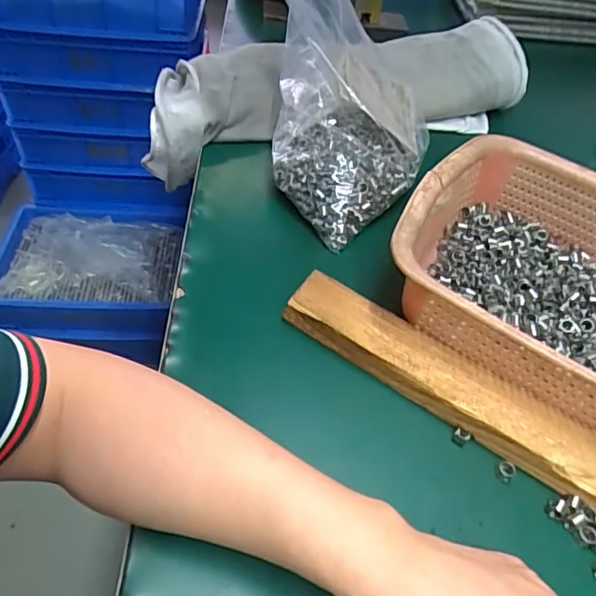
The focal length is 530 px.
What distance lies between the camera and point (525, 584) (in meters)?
0.241

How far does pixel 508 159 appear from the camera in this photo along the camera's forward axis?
1.500ft

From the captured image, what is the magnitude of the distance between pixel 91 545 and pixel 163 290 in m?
0.510

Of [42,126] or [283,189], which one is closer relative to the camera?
[283,189]

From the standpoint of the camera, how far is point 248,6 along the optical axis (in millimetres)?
820

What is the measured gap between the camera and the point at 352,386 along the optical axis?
0.376m

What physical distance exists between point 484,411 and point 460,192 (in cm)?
19.3

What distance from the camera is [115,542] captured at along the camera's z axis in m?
0.991

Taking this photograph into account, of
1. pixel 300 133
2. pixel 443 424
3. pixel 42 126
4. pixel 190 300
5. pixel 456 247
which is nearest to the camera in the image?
pixel 443 424

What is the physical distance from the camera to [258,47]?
2.021ft

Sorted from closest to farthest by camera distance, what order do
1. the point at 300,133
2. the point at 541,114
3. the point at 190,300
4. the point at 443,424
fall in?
the point at 443,424 < the point at 190,300 < the point at 300,133 < the point at 541,114

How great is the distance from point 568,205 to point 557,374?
198 mm

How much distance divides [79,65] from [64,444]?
3.142 ft

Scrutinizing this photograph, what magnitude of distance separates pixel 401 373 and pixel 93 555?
34.63 inches

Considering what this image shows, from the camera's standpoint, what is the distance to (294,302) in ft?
1.264

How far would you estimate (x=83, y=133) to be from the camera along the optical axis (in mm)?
1127

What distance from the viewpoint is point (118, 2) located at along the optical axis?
0.930m

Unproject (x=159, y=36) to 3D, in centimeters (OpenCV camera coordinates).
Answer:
(-26.0, -49.2, 98.3)

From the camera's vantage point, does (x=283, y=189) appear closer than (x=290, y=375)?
No

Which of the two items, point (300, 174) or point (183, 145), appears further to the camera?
point (183, 145)

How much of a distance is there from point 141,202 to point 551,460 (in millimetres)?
1118

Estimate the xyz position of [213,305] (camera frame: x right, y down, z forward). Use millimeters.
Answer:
(-65, 6, 405)

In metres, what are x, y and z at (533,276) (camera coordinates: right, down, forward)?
(0.191, -0.018, 0.434)
